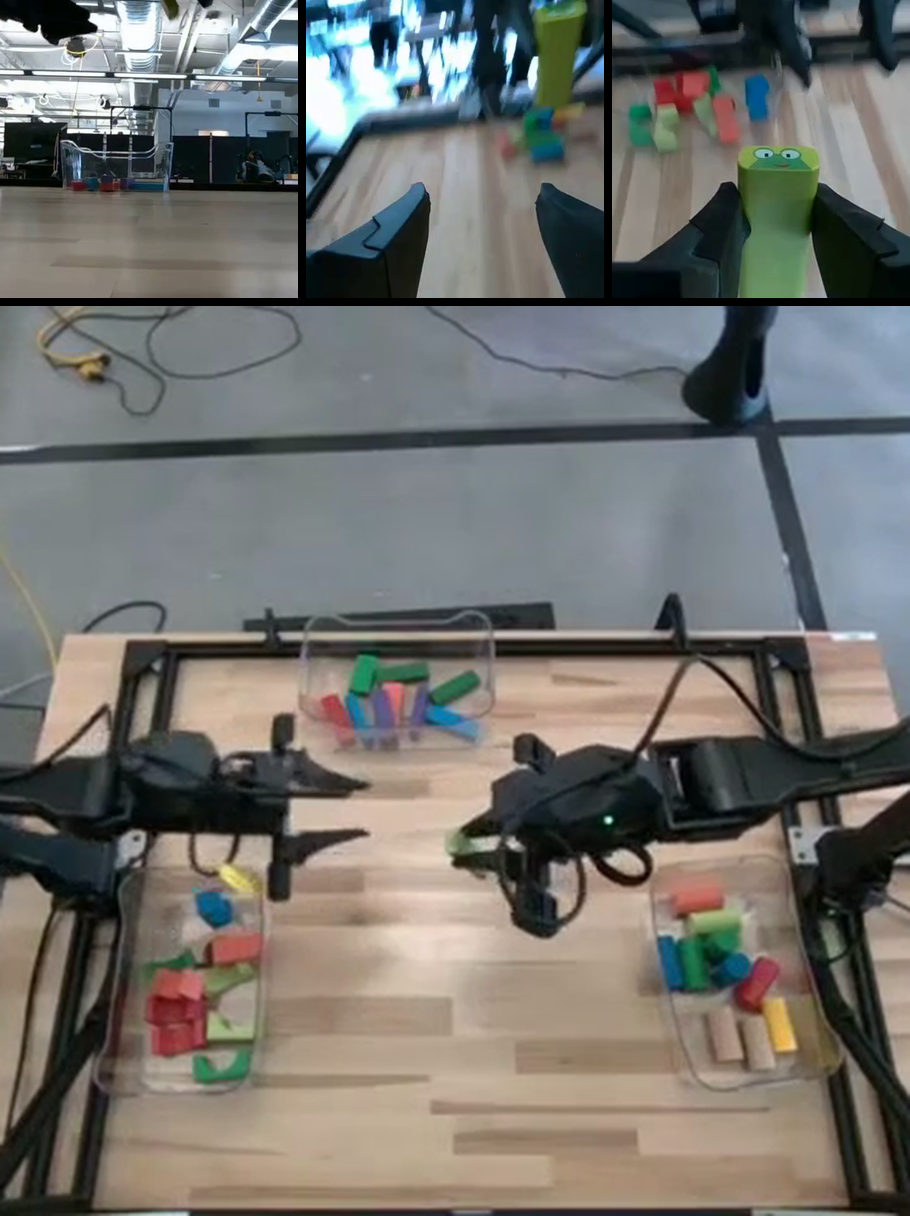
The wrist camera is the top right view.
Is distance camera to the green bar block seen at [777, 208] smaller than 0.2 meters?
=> Yes.
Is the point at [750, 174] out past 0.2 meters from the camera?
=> No.
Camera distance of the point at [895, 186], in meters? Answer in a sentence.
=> The point at [895, 186] lies at roughly 0.438 meters from the camera.
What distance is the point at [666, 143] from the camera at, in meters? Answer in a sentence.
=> The point at [666, 143] appears at a camera distance of 0.460 meters.
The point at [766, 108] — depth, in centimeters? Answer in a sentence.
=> The distance from the camera to the point at [766, 108] is 51.0 centimeters.
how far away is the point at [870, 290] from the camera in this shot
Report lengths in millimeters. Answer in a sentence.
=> The camera sees the point at [870, 290] at a depth of 65 millimeters.
